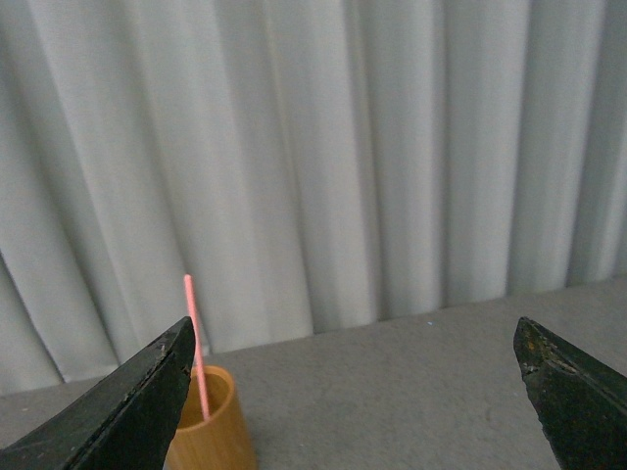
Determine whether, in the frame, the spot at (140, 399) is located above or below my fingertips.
below
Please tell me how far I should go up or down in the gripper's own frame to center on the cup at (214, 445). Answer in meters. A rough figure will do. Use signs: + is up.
-0.26
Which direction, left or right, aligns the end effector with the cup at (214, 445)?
left
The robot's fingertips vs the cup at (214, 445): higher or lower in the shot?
higher
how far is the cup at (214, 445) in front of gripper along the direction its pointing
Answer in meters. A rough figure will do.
0.13
